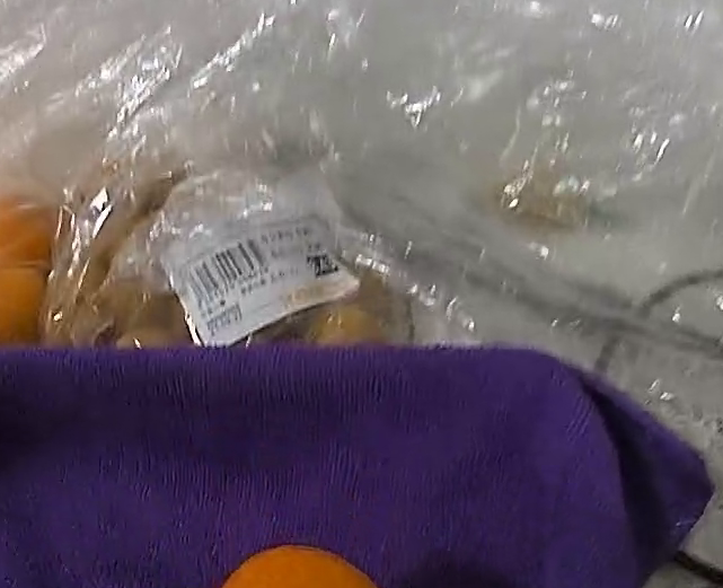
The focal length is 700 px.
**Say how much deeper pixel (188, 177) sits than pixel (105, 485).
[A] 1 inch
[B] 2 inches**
[B] 2 inches

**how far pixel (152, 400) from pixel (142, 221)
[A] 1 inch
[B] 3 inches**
[B] 3 inches

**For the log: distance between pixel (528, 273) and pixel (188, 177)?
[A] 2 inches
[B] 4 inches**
[B] 4 inches

